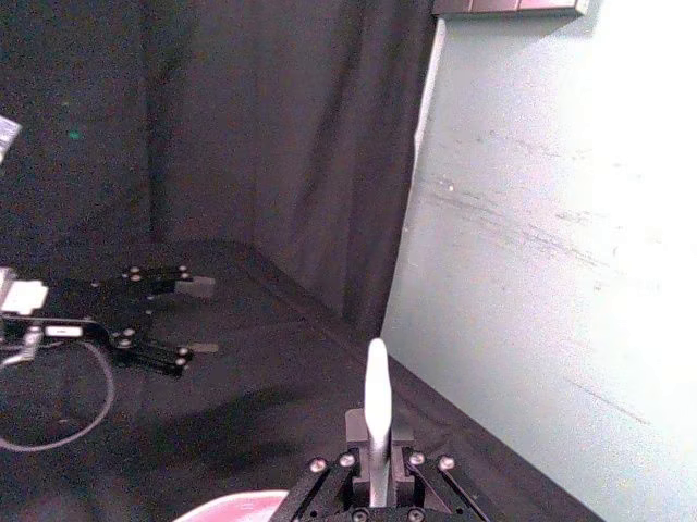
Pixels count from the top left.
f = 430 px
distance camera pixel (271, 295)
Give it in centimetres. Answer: 68.1 centimetres or so.
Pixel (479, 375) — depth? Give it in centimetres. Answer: Roughly 82.4 centimetres from the viewpoint.
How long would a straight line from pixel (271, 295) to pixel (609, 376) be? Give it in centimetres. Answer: Around 53.2 centimetres, point to point.
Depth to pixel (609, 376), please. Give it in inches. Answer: Close to 25.4 inches.
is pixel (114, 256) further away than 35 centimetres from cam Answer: yes
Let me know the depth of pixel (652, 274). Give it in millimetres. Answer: I'd say 588 millimetres.
